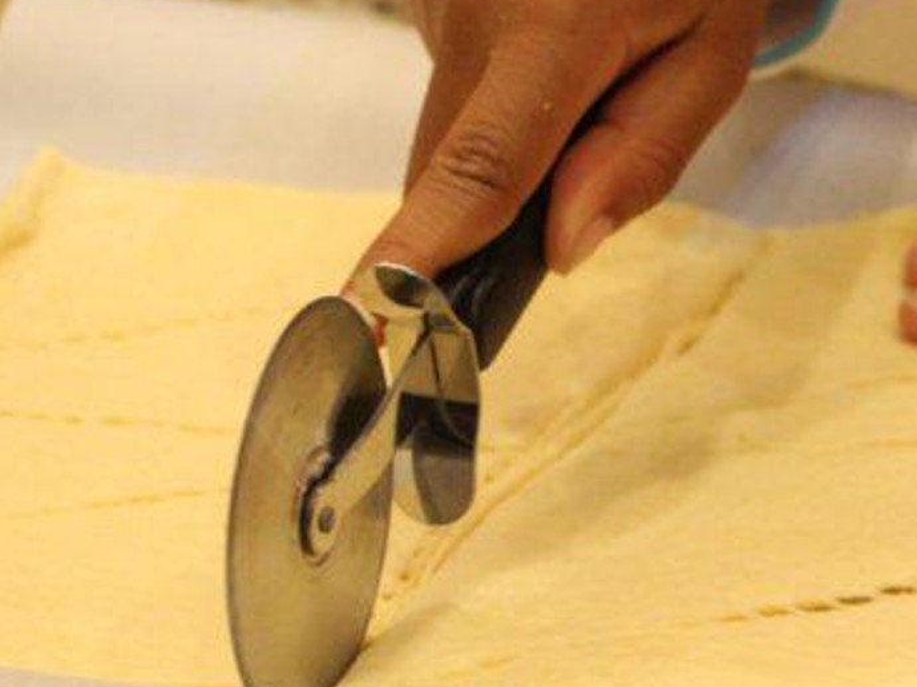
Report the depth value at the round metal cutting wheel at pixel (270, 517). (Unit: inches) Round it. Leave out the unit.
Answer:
20
